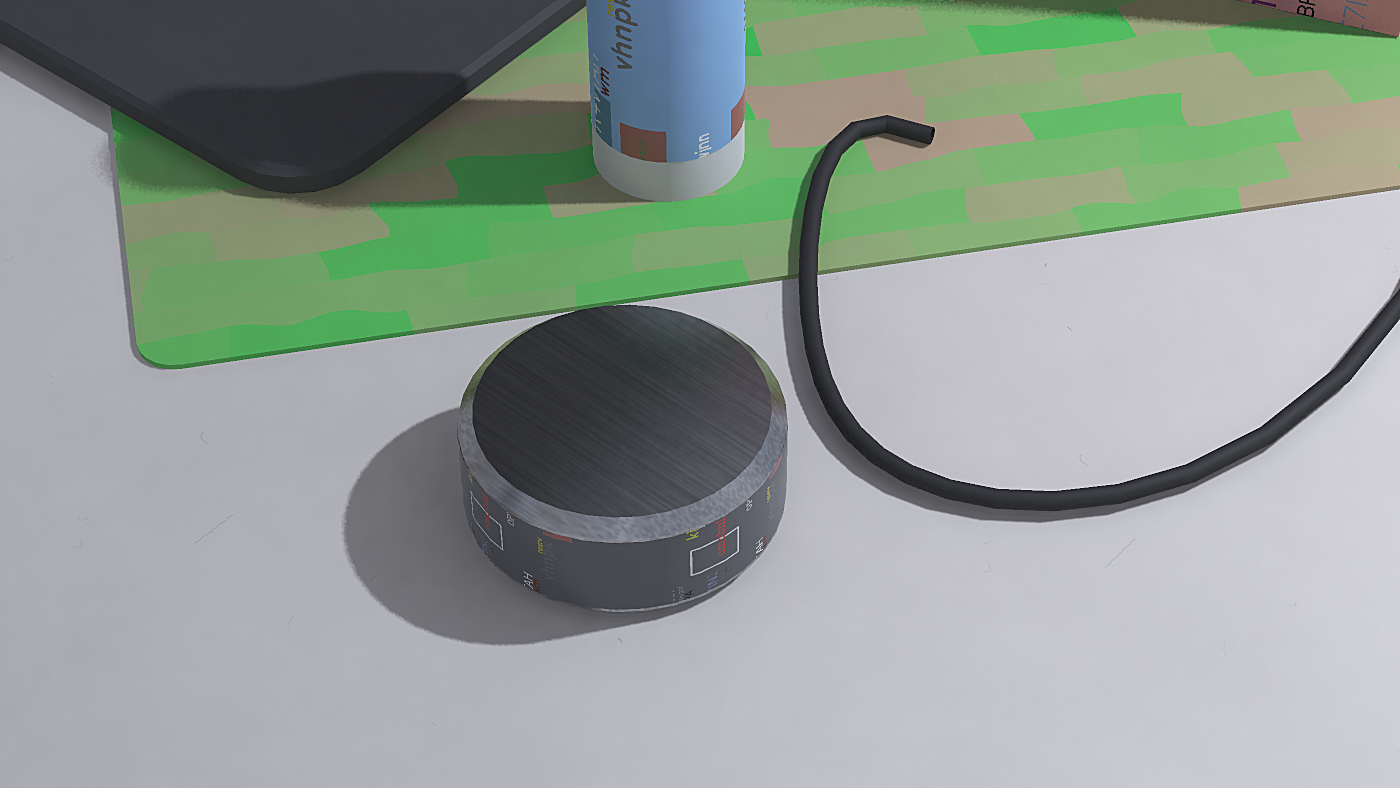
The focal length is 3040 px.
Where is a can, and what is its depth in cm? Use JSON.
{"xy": [623, 457], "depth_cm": 76.7}
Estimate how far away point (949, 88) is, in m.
0.923
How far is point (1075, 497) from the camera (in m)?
0.795
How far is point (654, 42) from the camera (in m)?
0.845
